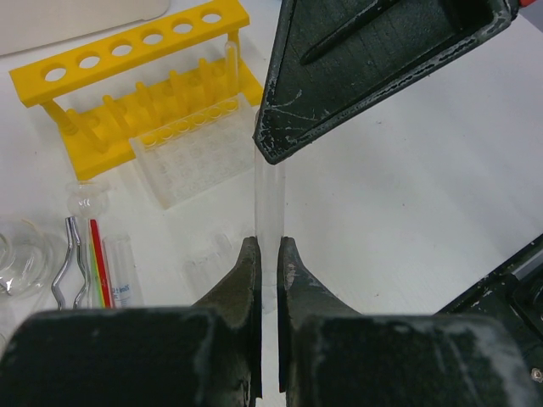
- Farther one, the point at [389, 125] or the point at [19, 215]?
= point at [389, 125]
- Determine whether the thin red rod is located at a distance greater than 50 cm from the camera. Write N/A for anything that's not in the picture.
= no
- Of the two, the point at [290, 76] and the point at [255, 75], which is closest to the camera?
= point at [290, 76]
